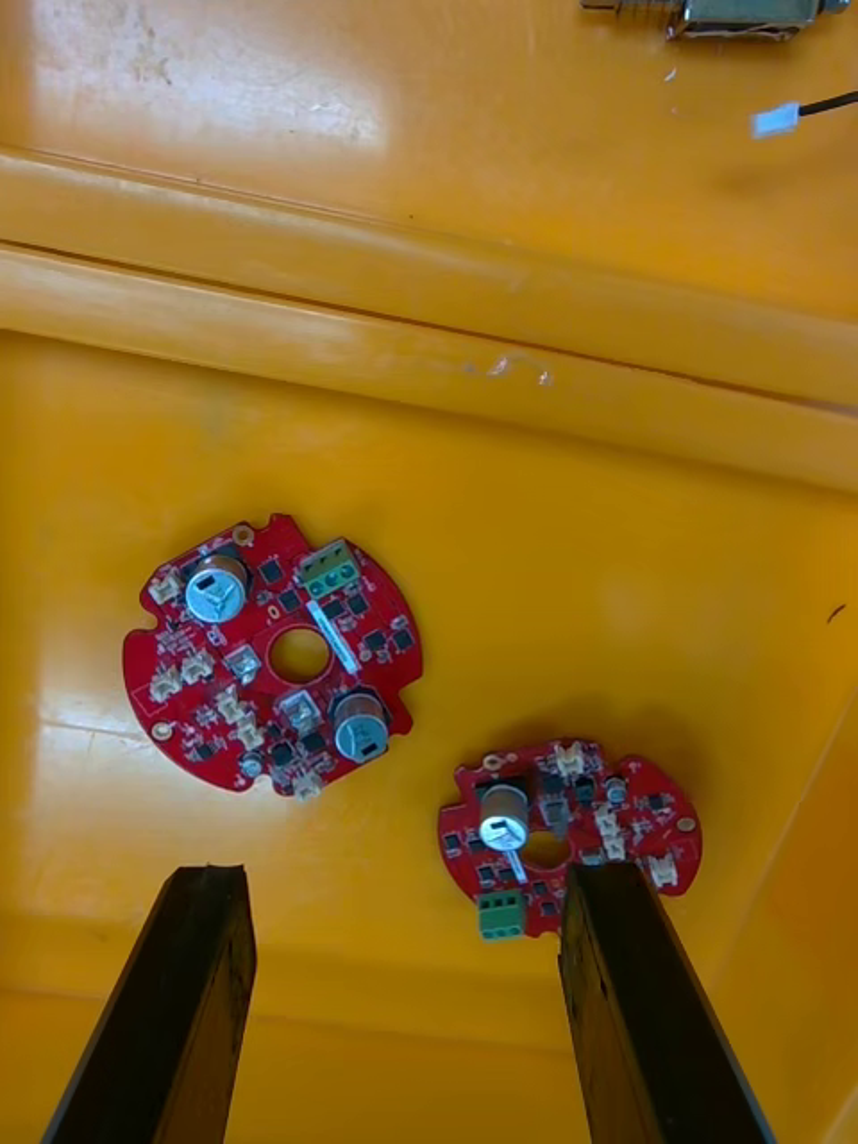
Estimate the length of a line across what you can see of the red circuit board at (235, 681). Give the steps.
True size ≈ 9.1 cm
Edges: (149, 734), (393, 585)
Size in the image = √((393 - 149)² + (734 - 585)²) = 286 px
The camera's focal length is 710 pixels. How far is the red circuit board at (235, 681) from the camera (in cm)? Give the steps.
Distance from the camera = focal length · true size / size in the image = 710 · 9.1 / 286 = 22.6 cm
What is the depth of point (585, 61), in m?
0.173
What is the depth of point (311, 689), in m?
0.226
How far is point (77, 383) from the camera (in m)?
0.200
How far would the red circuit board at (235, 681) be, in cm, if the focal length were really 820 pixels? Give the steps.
Distance from the camera = focal length · true size / size in the image = 820 · 9.1 / 286 = 26.1 cm
